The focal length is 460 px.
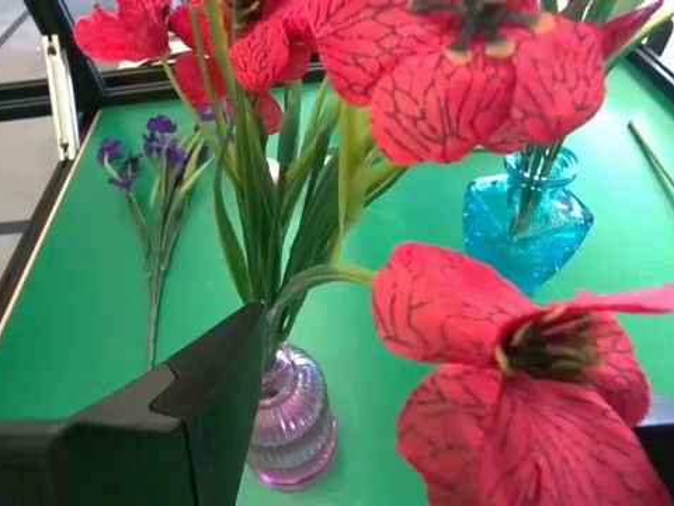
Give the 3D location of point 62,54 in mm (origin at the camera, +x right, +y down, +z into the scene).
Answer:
(-344, -249, 554)

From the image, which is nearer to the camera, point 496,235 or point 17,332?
point 496,235

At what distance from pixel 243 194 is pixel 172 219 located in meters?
0.361

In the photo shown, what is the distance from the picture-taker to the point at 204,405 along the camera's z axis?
0.062 metres

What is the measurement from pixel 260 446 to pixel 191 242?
0.261 m

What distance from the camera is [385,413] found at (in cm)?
33.1

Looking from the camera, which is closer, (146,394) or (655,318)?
(146,394)

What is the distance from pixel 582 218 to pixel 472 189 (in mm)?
76

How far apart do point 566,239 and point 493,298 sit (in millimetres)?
289

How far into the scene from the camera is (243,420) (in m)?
0.084

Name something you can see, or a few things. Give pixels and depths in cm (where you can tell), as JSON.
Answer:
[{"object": "red blossom", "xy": [509, 366]}, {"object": "purple stem", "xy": [162, 214], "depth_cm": 46.5}, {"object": "green table", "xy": [61, 309], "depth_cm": 40.7}, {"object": "pink vase", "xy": [292, 423], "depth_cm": 23.6}]

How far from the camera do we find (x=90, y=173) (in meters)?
0.539

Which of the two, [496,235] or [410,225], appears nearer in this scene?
[496,235]

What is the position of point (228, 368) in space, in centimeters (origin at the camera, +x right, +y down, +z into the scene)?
(-1.7, 1.8, 7.2)

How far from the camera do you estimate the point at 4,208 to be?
5.819 feet

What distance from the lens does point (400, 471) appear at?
0.305 meters

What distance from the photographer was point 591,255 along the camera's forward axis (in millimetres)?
410

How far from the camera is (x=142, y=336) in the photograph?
1.259 feet
